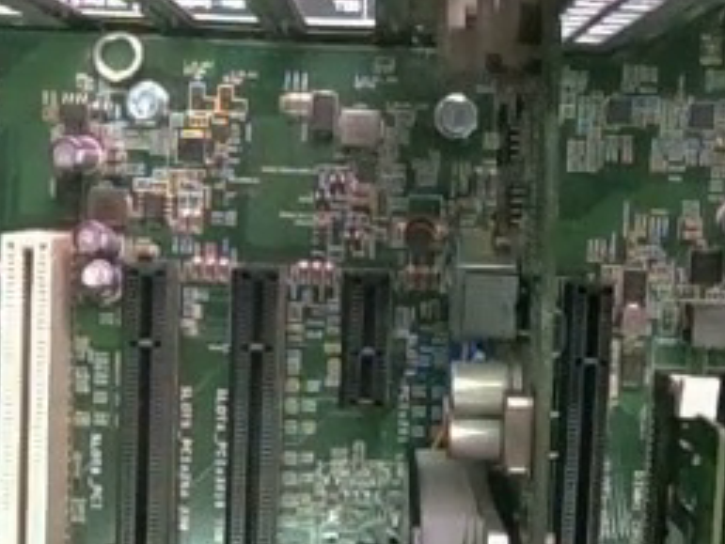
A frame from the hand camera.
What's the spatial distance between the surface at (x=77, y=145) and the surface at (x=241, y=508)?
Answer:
roughly 75 millimeters
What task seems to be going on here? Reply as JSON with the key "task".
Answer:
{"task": "inspecting or working on computer circuit boards"}
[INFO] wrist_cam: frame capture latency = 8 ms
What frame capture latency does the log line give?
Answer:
8 ms
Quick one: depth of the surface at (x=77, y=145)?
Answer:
Maybe 208 millimeters.
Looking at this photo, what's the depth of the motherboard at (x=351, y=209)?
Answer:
I'd estimate 211 millimeters.
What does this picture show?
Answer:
It shows a close view of green circuit boards with long expansion slots, small electronic components and some connectors.
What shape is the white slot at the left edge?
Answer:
It is a long, narrow rectangle.
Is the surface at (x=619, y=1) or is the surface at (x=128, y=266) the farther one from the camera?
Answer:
My answer is the surface at (x=128, y=266).
